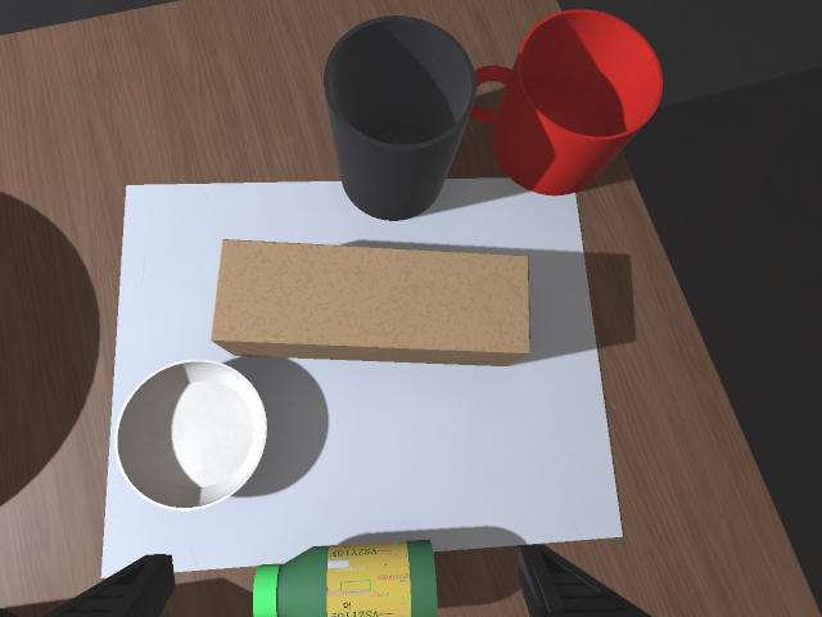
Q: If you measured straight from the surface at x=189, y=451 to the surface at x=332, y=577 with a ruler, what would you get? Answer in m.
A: 0.13 m
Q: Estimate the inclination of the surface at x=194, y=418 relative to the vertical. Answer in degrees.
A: 90 degrees
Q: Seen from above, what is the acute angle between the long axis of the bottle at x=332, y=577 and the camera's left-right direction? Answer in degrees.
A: 3 degrees
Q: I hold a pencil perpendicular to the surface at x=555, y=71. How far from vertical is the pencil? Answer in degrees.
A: 89 degrees
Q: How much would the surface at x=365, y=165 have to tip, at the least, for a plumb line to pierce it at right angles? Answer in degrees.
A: 88 degrees
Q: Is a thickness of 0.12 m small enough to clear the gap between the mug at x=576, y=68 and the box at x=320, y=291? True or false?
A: False
